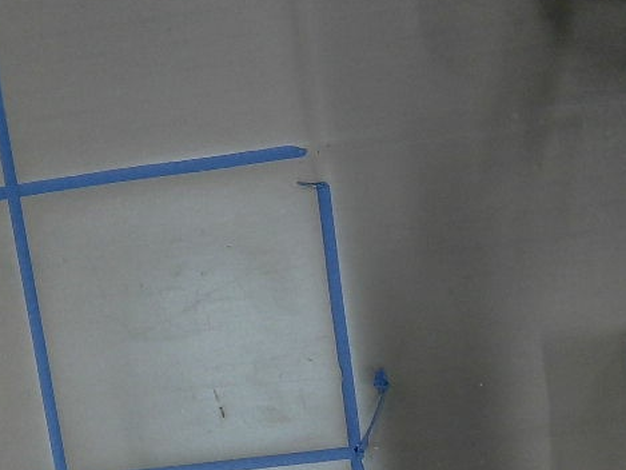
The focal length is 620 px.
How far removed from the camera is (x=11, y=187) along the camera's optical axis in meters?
0.489

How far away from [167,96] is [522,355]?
0.335m

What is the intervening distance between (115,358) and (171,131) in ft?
0.604

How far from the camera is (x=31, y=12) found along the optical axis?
0.482 m

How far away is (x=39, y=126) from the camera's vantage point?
0.486 meters

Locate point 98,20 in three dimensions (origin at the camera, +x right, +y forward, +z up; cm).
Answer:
(-16.2, 47.9, 16.1)

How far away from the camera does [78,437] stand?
1.625 feet

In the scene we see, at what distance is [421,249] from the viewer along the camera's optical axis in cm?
46.9

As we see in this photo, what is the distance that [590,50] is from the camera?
0.454m

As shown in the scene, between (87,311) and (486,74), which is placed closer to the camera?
(486,74)

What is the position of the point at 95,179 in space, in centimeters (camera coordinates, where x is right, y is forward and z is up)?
(-16.8, 48.5, 4.2)

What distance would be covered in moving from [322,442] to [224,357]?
0.103 metres

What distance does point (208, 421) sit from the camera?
487mm

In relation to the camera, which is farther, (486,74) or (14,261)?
(14,261)

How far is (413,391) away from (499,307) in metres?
0.093

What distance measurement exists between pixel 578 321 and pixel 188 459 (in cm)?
32.4

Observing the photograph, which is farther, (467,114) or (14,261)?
(14,261)

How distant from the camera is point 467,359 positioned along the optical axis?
0.471 meters

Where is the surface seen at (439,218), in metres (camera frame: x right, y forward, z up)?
(0.096, 0.467, 0.012)

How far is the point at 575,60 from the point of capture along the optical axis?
455 mm

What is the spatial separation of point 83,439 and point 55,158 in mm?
225
